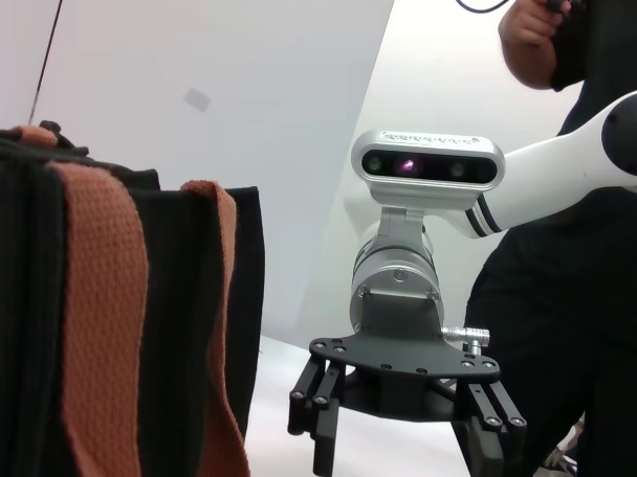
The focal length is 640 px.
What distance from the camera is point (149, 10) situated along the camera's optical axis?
817 mm

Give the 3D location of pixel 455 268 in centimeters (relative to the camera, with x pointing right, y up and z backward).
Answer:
(42.7, -9.4, -200.9)

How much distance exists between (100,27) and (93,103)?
96 mm

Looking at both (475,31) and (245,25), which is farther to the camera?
(475,31)

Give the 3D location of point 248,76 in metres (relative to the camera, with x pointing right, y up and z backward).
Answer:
(-0.089, 0.207, -0.815)

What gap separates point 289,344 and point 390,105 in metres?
1.346

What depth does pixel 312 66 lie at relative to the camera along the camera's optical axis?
80.9cm

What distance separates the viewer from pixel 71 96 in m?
0.835

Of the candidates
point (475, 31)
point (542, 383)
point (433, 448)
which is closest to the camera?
point (433, 448)

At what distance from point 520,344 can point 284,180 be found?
15.91 inches

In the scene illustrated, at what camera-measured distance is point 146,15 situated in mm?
818

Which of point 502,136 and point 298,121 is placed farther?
point 502,136

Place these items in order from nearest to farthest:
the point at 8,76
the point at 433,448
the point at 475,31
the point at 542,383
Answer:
the point at 433,448
the point at 8,76
the point at 542,383
the point at 475,31

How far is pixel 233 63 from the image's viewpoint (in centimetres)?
81.4

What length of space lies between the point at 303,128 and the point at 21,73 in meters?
0.358

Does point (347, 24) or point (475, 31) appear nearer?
point (347, 24)

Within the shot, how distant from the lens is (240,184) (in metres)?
0.832

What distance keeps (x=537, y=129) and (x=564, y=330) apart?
1.290 meters

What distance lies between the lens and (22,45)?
0.781m

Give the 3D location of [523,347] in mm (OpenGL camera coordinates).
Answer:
(285, -153, -903)

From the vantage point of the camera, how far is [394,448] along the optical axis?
570 mm

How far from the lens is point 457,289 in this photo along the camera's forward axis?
6.618ft

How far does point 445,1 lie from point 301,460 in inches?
71.20
